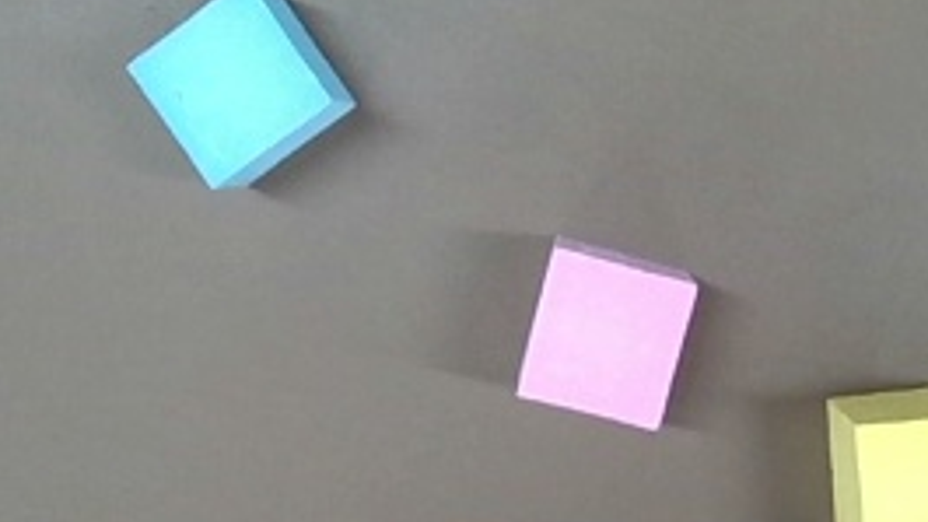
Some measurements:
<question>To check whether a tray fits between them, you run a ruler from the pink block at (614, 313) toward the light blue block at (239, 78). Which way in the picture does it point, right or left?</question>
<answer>left</answer>
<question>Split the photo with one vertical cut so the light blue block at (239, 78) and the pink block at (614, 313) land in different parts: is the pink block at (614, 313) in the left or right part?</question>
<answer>right</answer>
